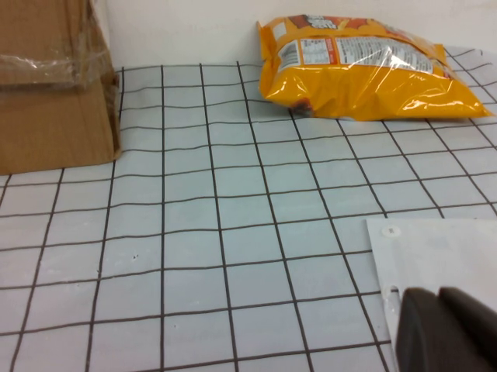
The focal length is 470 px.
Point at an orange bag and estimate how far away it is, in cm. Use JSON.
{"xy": [366, 67], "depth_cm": 50.4}
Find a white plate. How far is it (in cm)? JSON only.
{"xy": [443, 251], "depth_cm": 39.8}
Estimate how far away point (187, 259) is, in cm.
38.4
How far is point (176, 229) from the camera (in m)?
0.408
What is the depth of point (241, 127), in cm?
53.0
